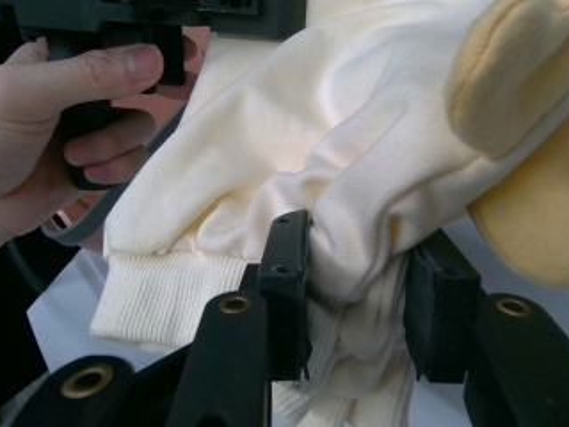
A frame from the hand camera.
Comparing how far the surface at (50, 196) and the ribbed cuff at (157, 294) are from the camera, the farther is the surface at (50, 196).
The camera depth at the surface at (256, 209) is 113 millimetres.
Between the surface at (434, 80) and the surface at (61, 317), the greater distance from the camera belongs to the surface at (61, 317).
The z-distance from the camera to the surface at (544, 189) is 74 millimetres.
The range from the camera to the surface at (379, 294) is 82 millimetres.
From where the picture was taken, the surface at (304, 125) is about 113 millimetres away.
